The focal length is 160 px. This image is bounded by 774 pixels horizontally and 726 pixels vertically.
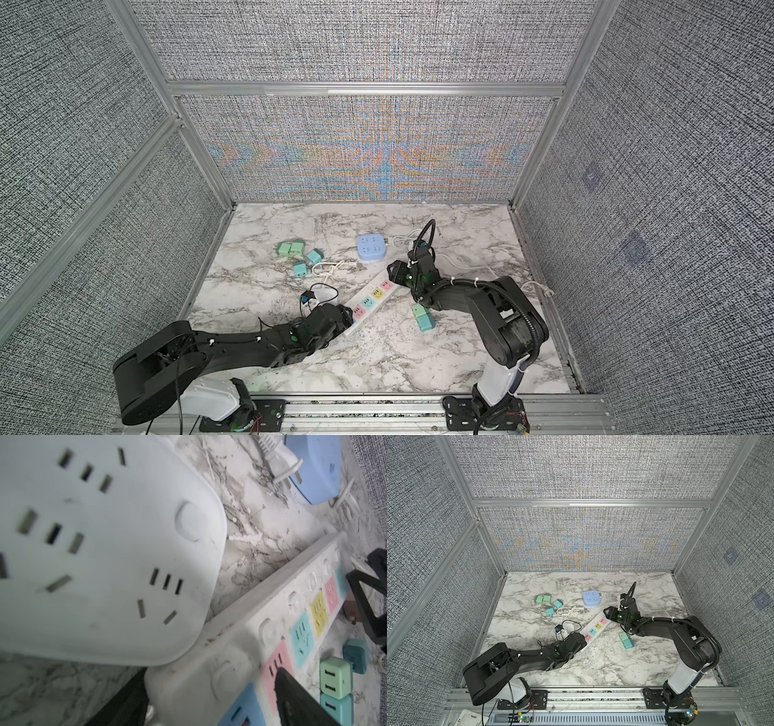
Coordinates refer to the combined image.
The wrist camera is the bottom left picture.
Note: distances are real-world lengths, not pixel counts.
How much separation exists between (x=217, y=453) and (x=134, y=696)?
0.163 meters

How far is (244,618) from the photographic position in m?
0.090

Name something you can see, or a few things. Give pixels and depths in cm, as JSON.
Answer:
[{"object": "dusty pink plug", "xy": [350, 611], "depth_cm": 25.8}, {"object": "white socket block", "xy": [85, 548], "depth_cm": 6.2}, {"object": "teal plug", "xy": [335, 677], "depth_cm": 19.6}]

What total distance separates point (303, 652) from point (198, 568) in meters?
0.109

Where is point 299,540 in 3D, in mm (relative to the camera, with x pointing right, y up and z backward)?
(135, 47, -194)

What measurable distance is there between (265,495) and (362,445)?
441 millimetres

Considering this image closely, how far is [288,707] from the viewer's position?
0.073m

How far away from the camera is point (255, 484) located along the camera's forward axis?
0.155 metres

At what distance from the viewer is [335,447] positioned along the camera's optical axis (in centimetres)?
19.4

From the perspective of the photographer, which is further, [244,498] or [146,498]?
[244,498]

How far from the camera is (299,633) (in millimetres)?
119

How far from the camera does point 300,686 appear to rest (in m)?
0.071

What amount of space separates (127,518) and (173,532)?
2.0 cm

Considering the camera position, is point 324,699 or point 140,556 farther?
point 324,699

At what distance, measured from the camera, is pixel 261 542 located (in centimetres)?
15.5

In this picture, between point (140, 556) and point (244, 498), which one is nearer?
point (140, 556)

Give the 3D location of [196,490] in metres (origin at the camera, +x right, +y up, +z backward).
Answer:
(0.002, 0.046, -0.090)

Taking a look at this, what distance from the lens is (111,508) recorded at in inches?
2.65
